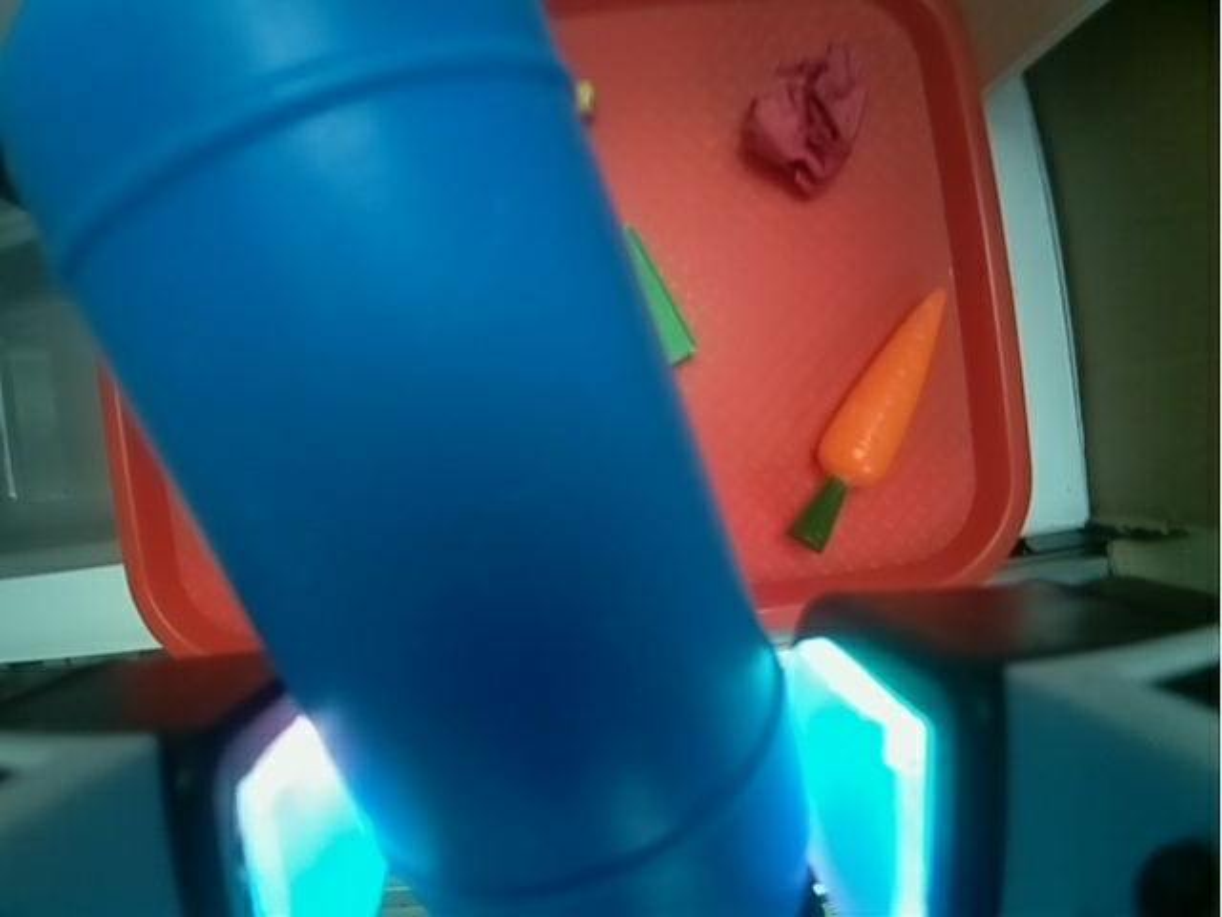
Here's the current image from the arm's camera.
[request] I'm wondering whether the crumpled red cloth is less wide than 21 mm.
[reply] no
[request] Of the two, the crumpled red cloth and the blue bottle, which is closest to the camera?
[reply] the blue bottle
